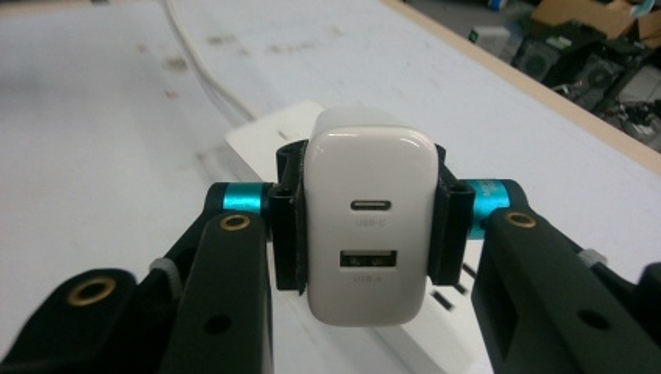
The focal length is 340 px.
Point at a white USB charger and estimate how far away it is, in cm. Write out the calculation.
Pixel: (368, 226)
Opposite edges: (371, 116), (371, 326)
Span in pixels = 326 - 116 = 210 px
Actual span ~ 5.8 cm
Distance = focal length * actual span / span in pixels = 340 * 5.8 / 210 = 9.4 cm
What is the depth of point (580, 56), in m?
1.344
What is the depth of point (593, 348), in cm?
4.4
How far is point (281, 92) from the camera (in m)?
0.346
